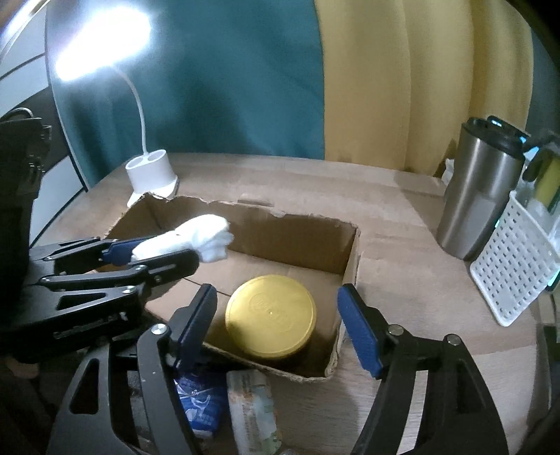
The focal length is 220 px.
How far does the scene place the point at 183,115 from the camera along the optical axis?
43.0 cm

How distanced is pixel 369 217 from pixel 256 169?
0.766 feet

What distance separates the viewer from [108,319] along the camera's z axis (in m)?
0.067

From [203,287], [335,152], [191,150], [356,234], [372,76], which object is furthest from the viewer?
[191,150]

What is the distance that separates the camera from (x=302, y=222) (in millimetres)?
191

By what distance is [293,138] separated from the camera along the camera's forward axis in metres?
0.405

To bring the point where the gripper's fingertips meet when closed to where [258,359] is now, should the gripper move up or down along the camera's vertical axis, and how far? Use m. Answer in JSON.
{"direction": "down", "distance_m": 0.039}

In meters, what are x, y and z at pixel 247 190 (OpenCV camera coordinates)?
(-0.045, -0.065, 0.355)

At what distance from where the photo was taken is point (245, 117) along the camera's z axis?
396 millimetres

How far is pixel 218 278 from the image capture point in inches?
8.80

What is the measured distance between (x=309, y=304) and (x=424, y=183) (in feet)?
1.152

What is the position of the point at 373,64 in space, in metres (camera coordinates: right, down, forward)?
(0.154, -0.257, 0.235)

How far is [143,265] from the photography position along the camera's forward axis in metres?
0.113

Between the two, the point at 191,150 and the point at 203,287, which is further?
the point at 191,150

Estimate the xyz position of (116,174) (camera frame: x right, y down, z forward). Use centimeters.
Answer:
(-47.3, -16.7, 50.6)

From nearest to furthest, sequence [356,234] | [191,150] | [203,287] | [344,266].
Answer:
[203,287] → [356,234] → [344,266] → [191,150]

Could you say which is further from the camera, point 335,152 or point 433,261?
point 335,152

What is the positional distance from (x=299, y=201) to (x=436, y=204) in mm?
230

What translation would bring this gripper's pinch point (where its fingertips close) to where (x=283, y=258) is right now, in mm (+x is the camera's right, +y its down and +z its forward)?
(8, -7, 99)

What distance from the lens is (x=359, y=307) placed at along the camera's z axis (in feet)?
0.293

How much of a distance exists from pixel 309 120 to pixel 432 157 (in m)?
0.257

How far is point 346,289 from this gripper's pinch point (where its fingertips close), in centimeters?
4.4

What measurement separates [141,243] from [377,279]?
0.736ft

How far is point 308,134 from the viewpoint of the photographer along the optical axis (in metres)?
0.389

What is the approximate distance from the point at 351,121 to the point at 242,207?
0.269 metres

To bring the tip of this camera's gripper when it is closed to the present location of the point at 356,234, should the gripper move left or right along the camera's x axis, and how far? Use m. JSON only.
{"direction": "right", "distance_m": 0.065}

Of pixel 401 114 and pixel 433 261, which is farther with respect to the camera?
pixel 401 114
